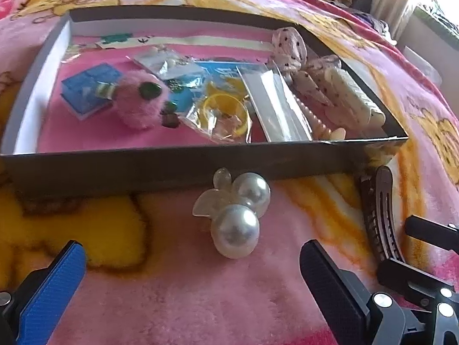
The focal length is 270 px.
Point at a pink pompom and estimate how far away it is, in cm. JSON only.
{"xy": [140, 103], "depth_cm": 16.0}
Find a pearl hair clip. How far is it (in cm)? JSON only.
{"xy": [234, 218], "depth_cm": 12.4}
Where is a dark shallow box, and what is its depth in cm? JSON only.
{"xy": [182, 166], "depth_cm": 13.7}
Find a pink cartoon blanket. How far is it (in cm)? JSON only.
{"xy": [174, 328], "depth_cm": 11.5}
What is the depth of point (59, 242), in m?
0.13
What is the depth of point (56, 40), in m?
0.21
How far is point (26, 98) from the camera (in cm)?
14.5
